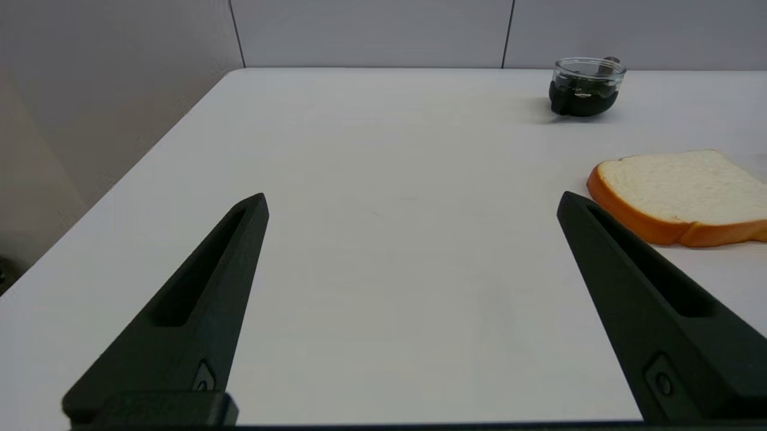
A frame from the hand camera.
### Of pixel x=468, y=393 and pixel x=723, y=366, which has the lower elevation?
pixel x=468, y=393

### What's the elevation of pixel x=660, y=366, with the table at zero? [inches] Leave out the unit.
5.2

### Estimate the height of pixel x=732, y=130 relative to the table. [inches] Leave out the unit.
0.0

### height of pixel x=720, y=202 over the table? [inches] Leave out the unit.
0.8

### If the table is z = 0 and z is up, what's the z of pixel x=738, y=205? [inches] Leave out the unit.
0.8

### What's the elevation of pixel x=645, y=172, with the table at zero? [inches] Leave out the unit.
0.8

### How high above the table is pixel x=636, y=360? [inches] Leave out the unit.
4.9

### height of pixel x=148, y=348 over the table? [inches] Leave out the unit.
5.6

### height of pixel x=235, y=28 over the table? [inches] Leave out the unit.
2.2

